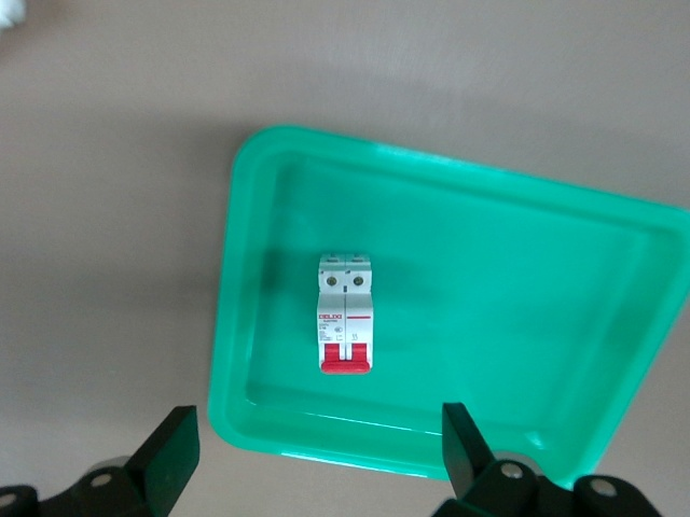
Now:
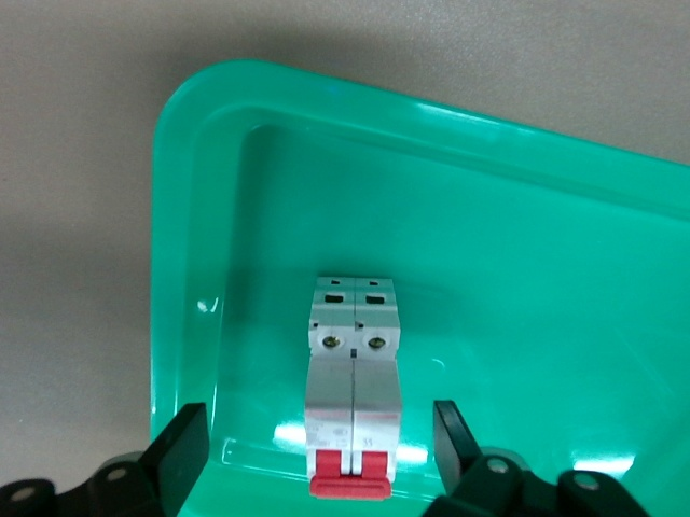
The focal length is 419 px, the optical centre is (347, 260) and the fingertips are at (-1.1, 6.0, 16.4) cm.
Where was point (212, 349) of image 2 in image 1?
[253, 307]
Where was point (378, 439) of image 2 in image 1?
[361, 335]
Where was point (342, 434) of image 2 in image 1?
[339, 331]
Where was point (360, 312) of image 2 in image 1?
[348, 266]
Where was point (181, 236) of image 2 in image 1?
[243, 227]
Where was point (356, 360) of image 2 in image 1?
[346, 293]
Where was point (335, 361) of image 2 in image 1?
[334, 294]
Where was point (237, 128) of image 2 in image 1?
[276, 164]
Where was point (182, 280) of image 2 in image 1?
[241, 258]
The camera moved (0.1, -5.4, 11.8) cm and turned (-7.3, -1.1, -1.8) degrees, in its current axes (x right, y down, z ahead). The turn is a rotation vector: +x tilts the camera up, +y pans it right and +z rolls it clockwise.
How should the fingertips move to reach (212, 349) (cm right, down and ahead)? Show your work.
Match in image 1: (253, 307)
Lens distortion: small
Corrected for the turn = (253, 307) rotated by (7.3, 1.1, 1.8) degrees = (261, 251)
Shift in y = 251 − 349 = -98 px
Pixels from centre = 251 − 260 = -9 px
Depth = (focal length × move down − pixels from centre × move ahead) ÷ shift = (419 × (-5.4) − (-9) × 11.8) ÷ (-98) = (-2262.6 − (-106.2)) ÷ (-98) = -2156.4 ÷ (-98) = 22.0 cm
Right of the camera = (x − centre x) × depth ÷ focal length = (212 − 347) × 22.0 ÷ 419 = -7.1 cm
Down from the camera = (y − centre y) × depth ÷ focal length = (349 − 260) × 22.0 ÷ 419 = 4.7 cm
From the fingertips = (right, down, depth) − fingertips = (-7.1, 4.7, 22.0) − (-1.1, 6.0, 16.4) = (-6.0, -1.3, 5.6) cm
Between the fingers? no
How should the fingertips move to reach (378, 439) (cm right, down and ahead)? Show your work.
Match in image 1: (361, 335)
Lens distortion: small
Corrected for the turn = (361, 335) rotated by (7.3, 1.1, 1.8) degrees = (367, 281)
Shift in y = 281 − 439 = -158 px
Pixels from centre = 281 − 260 = 21 px
Depth = (focal length × move down − pixels from centre × move ahead) ÷ shift = (419 × (-5.4) − 21 × 11.8) ÷ (-158) = (-2262.6 − 247.8) ÷ (-158) = -2510.4 ÷ (-158) = 15.9 cm
Right of the camera = (x − centre x) × depth ÷ focal length = (378 − 347) × 15.9 ÷ 419 = 1.2 cm
Down from the camera = (y − centre y) × depth ÷ focal length = (439 − 260) × 15.9 ÷ 419 = 6.8 cm
From the fingertips = (right, down, depth) − fingertips = (1.2, 6.8, 15.9) − (-1.1, 6.0, 16.4) = (2.3, 0.8, -0.5) cm
Between the fingers? maybe
